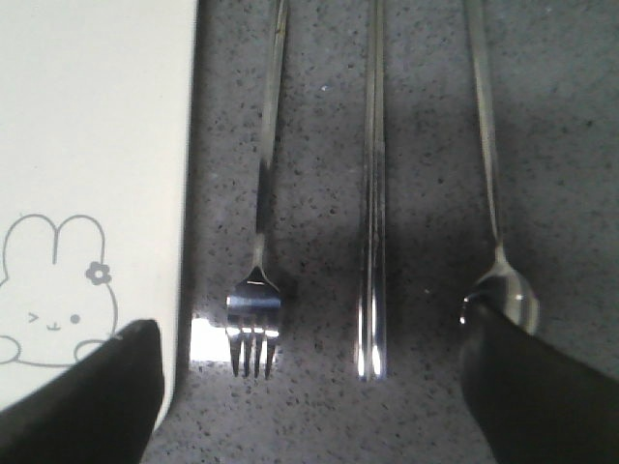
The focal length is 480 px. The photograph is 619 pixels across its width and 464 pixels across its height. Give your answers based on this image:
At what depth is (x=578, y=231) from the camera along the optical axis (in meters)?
0.233

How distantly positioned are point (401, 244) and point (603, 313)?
0.102 meters

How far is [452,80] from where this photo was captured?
0.779 ft

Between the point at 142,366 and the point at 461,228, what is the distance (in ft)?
0.568

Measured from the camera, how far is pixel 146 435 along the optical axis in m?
0.106

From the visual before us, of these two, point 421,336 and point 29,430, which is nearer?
point 29,430

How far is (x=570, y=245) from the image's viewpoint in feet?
0.763

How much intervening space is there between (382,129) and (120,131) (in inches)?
5.01

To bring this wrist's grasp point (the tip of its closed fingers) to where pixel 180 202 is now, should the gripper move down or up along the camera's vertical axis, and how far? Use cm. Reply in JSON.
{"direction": "up", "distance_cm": 4.1}

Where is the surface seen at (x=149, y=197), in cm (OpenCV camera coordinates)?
(-7.6, -1.1, 23.0)

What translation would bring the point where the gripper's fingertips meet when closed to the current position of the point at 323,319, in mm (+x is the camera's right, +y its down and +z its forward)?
(5, 16, 113)

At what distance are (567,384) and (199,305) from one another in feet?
0.581

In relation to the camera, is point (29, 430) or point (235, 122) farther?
point (235, 122)

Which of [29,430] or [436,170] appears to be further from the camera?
[436,170]

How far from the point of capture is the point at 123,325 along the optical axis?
0.743 ft

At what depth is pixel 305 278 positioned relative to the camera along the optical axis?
0.756ft

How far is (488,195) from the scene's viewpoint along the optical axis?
0.233m

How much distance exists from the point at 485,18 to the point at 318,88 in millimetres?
90

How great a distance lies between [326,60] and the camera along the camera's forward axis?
0.238 m

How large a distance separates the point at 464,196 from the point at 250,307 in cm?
11.6

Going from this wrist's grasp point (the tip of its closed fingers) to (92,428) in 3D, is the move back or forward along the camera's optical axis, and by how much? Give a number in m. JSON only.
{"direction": "back", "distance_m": 0.035}

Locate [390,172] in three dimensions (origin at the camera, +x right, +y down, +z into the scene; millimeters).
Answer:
(41, -24, 234)

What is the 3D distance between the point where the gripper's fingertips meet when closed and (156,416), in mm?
40

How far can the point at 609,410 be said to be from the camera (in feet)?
0.233

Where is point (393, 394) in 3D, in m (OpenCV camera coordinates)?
(0.041, 0.083, 0.228)
